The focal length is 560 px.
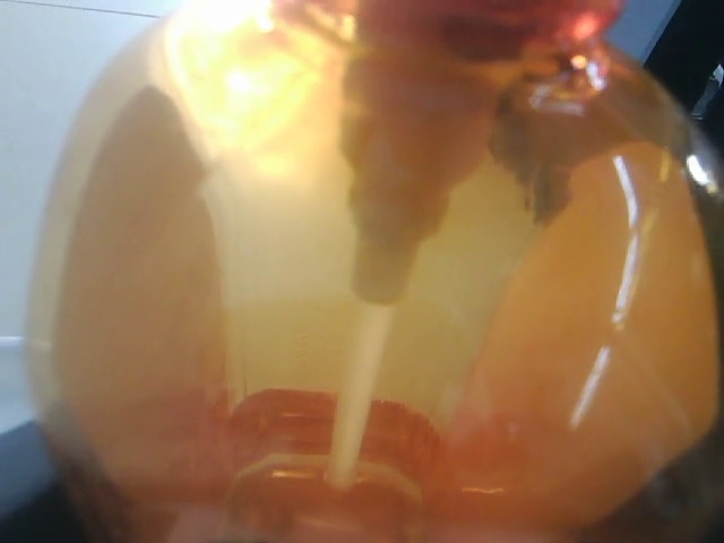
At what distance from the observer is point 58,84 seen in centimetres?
39.6

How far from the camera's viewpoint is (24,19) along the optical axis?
1.509 ft

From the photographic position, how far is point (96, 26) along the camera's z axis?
464mm

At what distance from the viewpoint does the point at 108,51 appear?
1.433ft

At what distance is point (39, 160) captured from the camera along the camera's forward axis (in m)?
0.338

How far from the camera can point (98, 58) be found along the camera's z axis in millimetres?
428

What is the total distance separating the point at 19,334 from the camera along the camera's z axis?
0.248 m

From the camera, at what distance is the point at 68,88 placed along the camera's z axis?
394mm
